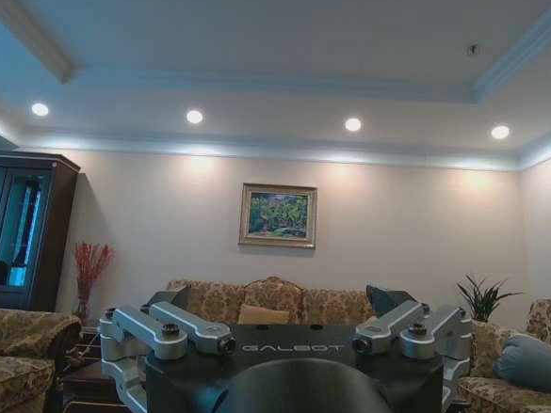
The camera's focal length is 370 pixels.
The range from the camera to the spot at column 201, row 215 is 3.83 metres.
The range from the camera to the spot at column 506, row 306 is 3.74 metres.
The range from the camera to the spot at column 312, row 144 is 4.05 metres.
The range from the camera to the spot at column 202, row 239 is 3.77 metres.
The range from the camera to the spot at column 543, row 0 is 2.20 metres.
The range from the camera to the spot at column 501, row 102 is 3.12 metres.
